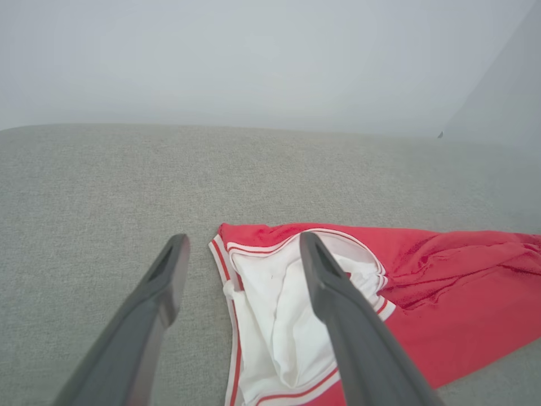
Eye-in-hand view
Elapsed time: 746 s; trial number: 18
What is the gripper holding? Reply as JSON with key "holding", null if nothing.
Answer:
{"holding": null}
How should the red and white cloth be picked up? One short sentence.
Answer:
Pinch a fold of the fabric gently and lift slowly so it doesn't snag or stretch.
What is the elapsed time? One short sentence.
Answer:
The elapsed time is 746 s.
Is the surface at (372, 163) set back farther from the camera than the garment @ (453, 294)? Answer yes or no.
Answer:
yes
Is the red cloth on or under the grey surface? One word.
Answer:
On
